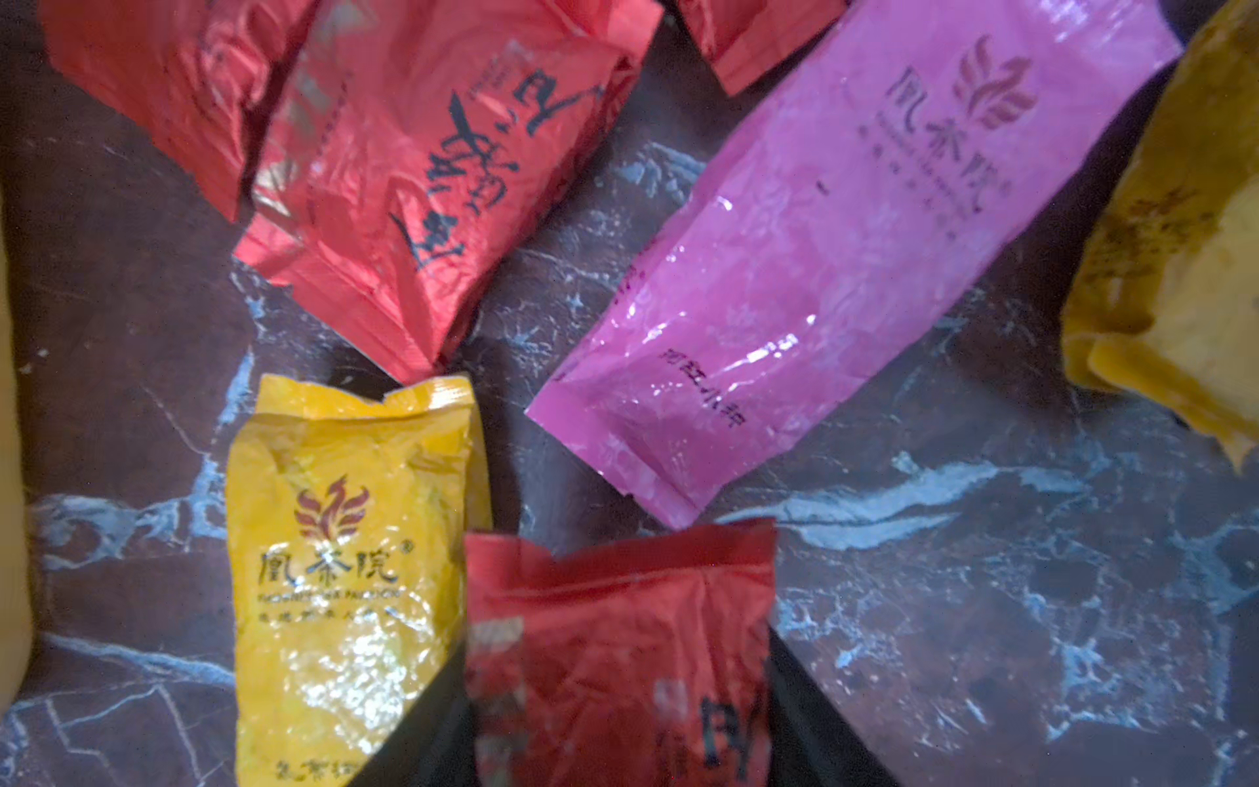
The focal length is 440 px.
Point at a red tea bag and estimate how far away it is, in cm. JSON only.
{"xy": [185, 63], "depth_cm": 9.7}
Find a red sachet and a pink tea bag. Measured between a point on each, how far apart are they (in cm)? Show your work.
Red sachet: at (618, 641), depth ≈ 7.0 cm
Pink tea bag: at (907, 151), depth ≈ 8.3 cm
Offset in the image plane ≈ 9.6 cm
Depth offset = 8.3 − 7.0 = 1.3 cm
Distance = √(offset in the image plane² + depth offset²) = √(9.6² + 1.3²) = 9.7 cm
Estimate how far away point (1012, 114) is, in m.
0.08
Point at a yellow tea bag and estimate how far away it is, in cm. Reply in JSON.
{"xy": [356, 482], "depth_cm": 10.2}
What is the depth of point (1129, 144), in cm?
12.1
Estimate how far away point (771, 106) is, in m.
0.09
